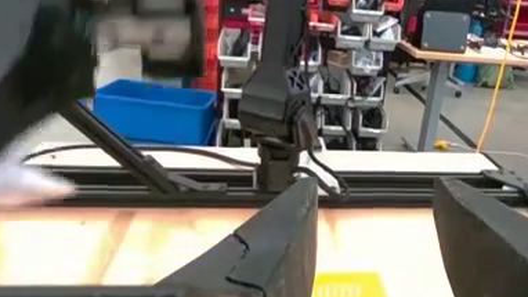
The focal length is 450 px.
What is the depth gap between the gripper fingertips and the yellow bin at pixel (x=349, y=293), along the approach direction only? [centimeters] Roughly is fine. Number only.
22
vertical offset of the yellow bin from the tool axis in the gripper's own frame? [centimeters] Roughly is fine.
down 23
